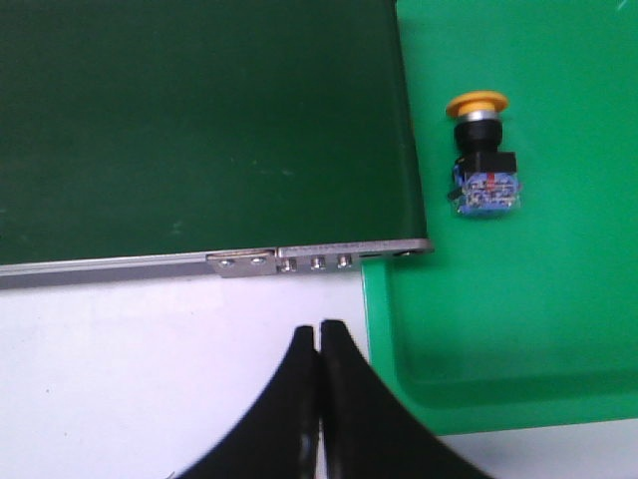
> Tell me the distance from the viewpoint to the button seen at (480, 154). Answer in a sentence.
The button seen at (480, 154) sits about 12in away.
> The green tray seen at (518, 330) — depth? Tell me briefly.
Roughly 12in.
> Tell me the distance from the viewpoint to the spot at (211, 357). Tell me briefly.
11in, roughly.
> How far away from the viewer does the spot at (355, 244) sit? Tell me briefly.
9in.
